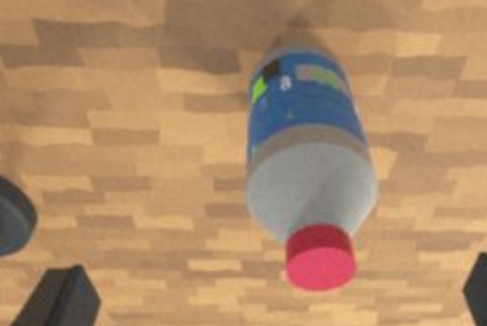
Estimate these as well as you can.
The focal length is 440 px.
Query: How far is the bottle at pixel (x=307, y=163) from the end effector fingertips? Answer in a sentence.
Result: It measures 4.1 in.
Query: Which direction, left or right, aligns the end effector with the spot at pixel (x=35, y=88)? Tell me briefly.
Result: Hmm, left.
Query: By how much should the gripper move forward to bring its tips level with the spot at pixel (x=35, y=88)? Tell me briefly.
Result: Estimated 8.1 in.
